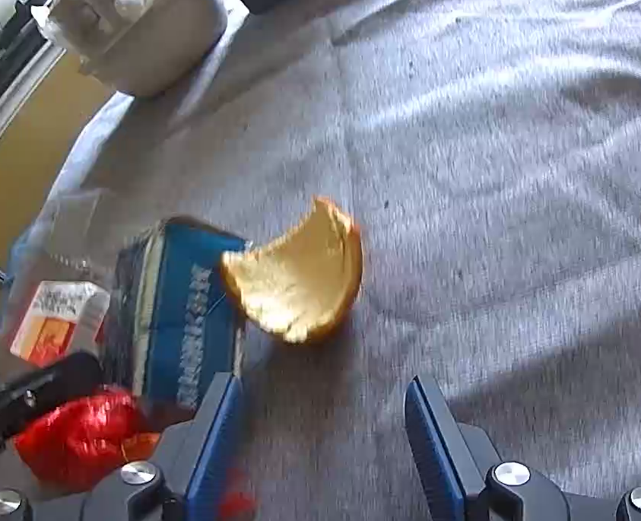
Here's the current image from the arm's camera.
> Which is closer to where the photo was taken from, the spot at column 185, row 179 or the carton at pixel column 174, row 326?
the carton at pixel column 174, row 326
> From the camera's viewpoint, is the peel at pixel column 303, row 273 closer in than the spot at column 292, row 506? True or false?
false
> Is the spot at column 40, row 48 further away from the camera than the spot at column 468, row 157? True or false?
true
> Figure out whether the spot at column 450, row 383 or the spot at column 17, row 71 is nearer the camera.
the spot at column 450, row 383
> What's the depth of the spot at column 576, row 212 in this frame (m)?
0.136 meters
